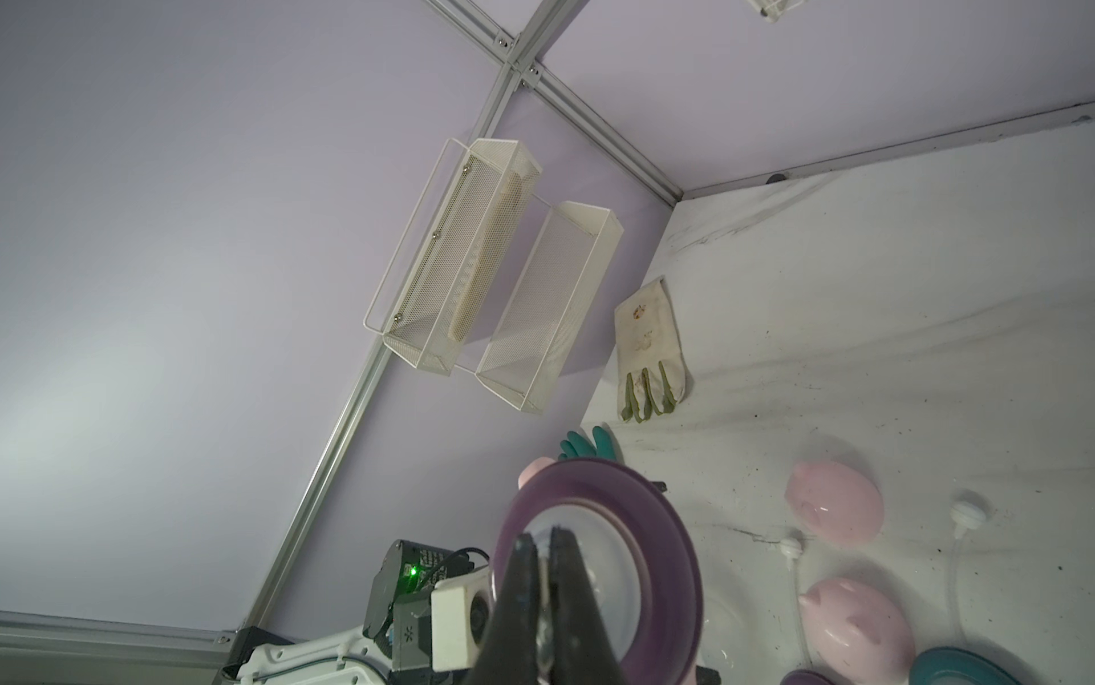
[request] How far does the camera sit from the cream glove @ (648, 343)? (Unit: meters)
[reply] Roughly 0.671 m
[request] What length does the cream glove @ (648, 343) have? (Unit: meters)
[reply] Roughly 0.237 m
